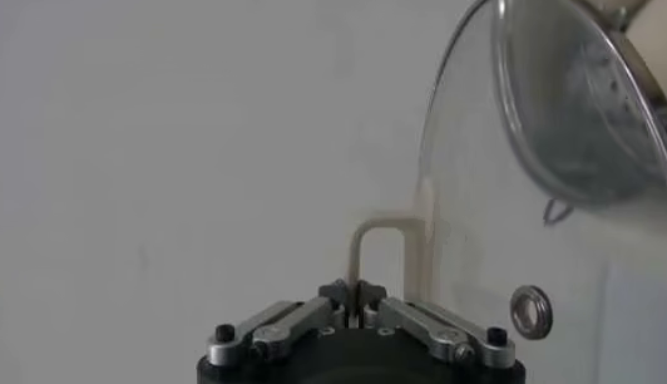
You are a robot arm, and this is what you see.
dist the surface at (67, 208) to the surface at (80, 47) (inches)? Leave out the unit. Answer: 8.4
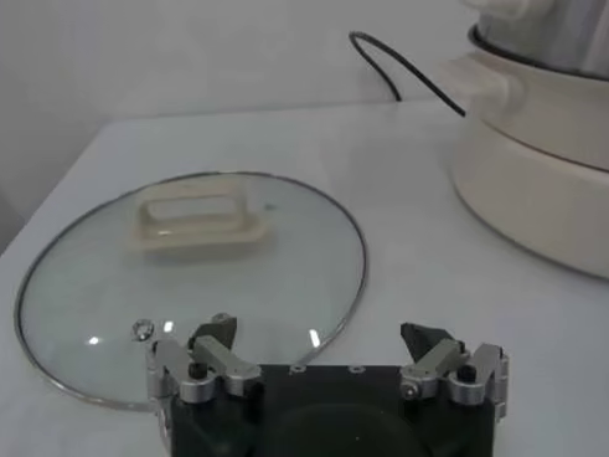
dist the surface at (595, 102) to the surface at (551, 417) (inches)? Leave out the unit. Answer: 7.6
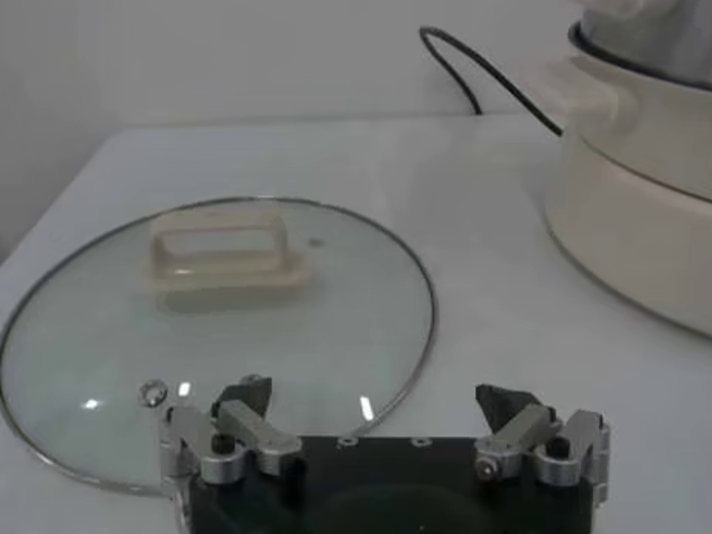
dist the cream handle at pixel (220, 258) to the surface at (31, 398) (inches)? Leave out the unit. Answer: 5.2
